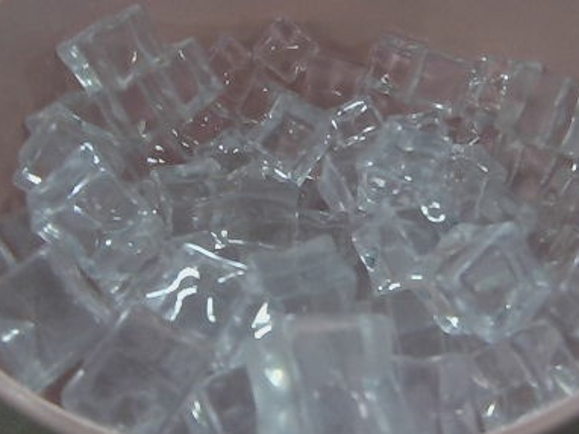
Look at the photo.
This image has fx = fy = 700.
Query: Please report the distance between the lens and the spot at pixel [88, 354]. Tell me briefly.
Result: Somewhere near 6.2 in.
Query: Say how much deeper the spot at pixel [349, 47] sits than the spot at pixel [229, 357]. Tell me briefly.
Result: By about 4.1 in.
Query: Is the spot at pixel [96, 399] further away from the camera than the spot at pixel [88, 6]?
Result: nope
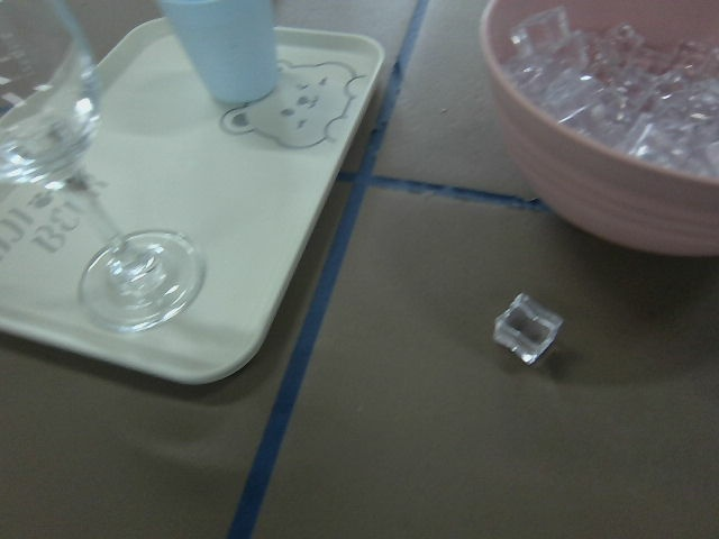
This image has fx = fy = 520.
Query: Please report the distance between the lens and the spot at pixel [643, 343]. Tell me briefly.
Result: Somewhere near 10.2 in.
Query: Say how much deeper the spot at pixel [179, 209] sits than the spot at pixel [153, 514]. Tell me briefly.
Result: By about 4.1 in.
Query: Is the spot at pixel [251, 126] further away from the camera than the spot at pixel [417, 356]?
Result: yep
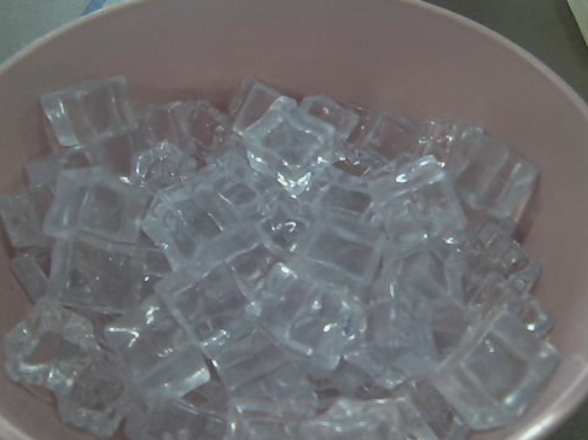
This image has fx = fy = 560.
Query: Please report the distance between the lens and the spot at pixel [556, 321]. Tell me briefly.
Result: Somewhere near 6.7 in.
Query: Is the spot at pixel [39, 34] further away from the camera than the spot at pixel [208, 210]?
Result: yep
